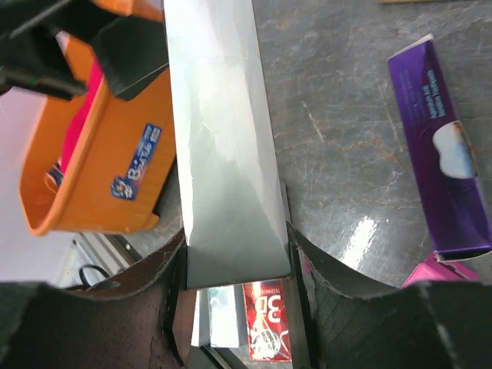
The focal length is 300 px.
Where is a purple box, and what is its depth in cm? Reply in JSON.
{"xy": [442, 184], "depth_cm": 24.1}
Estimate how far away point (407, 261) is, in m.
0.29
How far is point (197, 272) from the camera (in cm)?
10.8
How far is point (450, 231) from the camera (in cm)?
23.1
